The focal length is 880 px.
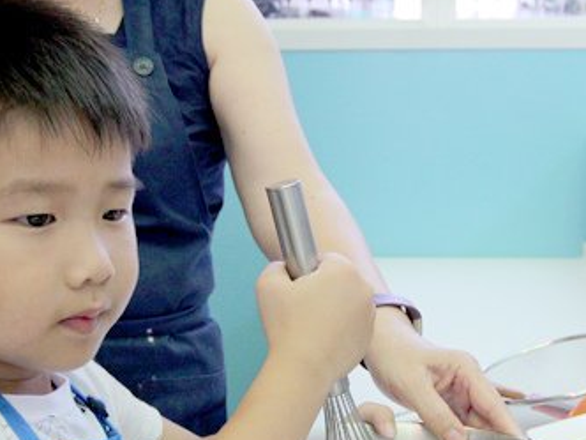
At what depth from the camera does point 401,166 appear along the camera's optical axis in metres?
2.45

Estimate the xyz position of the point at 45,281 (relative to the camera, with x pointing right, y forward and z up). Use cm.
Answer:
(-15, 55, -4)

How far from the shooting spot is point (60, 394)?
685mm

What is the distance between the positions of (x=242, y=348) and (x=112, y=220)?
149cm

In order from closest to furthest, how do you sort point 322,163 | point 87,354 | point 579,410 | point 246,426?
point 246,426 → point 87,354 → point 579,410 → point 322,163

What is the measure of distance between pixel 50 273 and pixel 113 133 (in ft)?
0.35

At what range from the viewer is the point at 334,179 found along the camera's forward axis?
2.46 m

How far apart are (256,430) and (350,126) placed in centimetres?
201

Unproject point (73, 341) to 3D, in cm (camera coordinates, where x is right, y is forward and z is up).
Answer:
(-14, 58, -8)

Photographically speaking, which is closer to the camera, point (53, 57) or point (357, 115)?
point (53, 57)

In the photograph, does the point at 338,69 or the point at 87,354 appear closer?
the point at 87,354

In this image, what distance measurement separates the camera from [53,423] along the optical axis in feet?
2.17

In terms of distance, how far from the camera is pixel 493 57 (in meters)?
2.41

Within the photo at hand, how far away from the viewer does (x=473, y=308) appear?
1.75 meters

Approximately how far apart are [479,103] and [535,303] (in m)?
0.78

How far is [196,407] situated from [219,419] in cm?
6

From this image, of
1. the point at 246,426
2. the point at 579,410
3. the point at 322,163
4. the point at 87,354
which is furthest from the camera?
the point at 322,163

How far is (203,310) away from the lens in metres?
1.05

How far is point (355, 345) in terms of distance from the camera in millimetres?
552

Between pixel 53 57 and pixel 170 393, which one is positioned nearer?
pixel 53 57

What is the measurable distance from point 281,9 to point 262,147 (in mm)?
1706

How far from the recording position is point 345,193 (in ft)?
8.07

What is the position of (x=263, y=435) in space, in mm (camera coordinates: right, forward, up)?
(-16, 492, -121)
